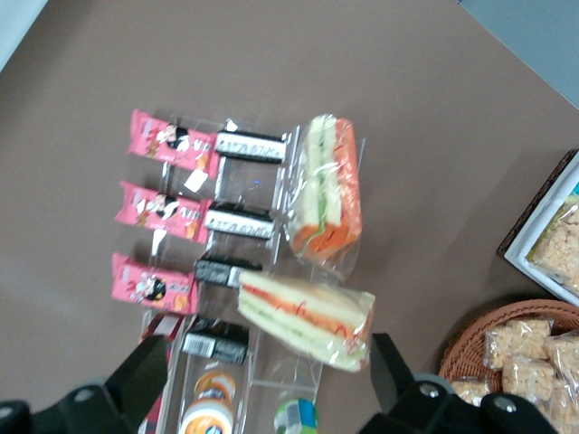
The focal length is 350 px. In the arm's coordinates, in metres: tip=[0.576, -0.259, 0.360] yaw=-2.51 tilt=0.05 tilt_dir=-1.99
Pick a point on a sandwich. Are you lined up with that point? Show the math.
Sandwich: pixel (329, 192)
Where the gripper would land: (277, 227)
Gap right in the image ≈ 0.047 m
Gap up in the image ≈ 0.059 m
Image right, in the arm's axes = (cos(yaw), sin(yaw)) = (cos(-2.51), sin(-2.51)) = (-0.807, -0.590)
Image up, in the arm's axes = (-sin(yaw), cos(yaw)) = (0.590, -0.807)
Move = gap right × image right + gap up × image up = 0.047 × (-0.807, -0.590) + 0.059 × (0.590, -0.807) = (-0.003, -0.075) m
New position = tip + move = (0.576, -0.259) + (-0.003, -0.075) = (0.573, -0.334) m
Length of the move = √((-0.003)² + (-0.075)²) = 0.075 m
Lined up (within 0.02 m)? 0.075 ≥ 0.02, so no
